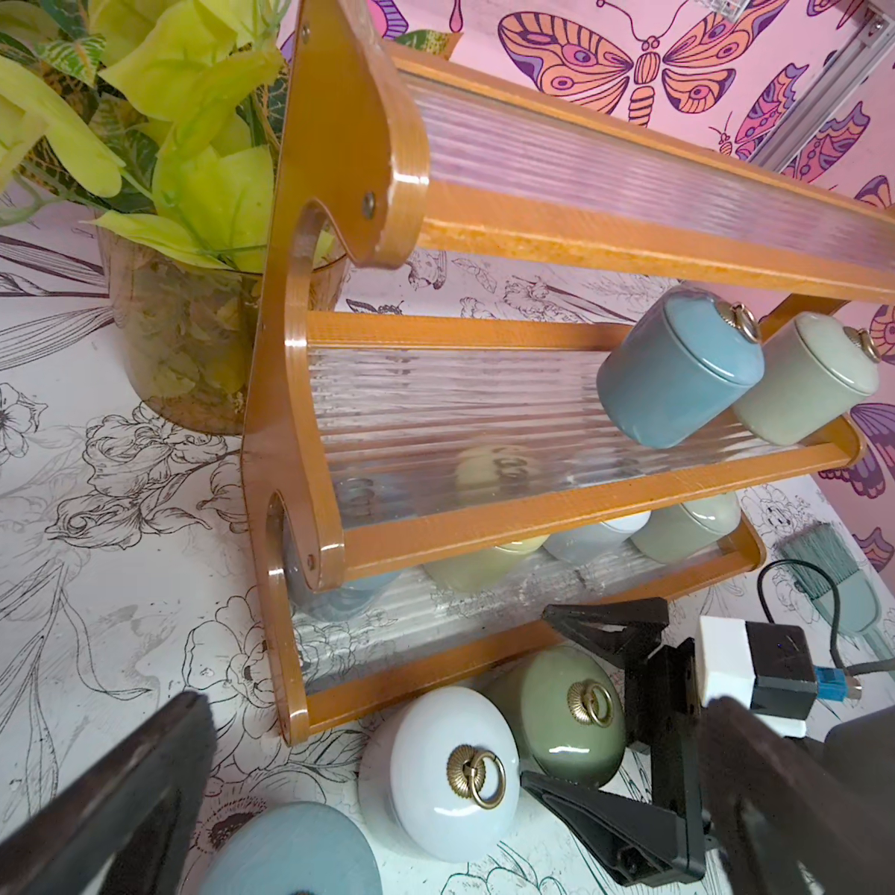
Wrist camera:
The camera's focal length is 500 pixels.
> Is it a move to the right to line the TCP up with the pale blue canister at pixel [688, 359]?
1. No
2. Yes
2. Yes
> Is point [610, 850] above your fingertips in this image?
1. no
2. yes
1. no
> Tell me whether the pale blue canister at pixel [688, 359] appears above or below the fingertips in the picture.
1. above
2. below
1. above
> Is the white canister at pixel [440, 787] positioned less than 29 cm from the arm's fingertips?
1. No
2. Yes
2. Yes
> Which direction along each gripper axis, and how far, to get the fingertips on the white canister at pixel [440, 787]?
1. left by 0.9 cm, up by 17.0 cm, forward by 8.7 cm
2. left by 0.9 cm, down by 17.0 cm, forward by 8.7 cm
2. left by 0.9 cm, down by 17.0 cm, forward by 8.7 cm
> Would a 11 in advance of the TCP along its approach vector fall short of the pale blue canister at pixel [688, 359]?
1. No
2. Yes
1. No
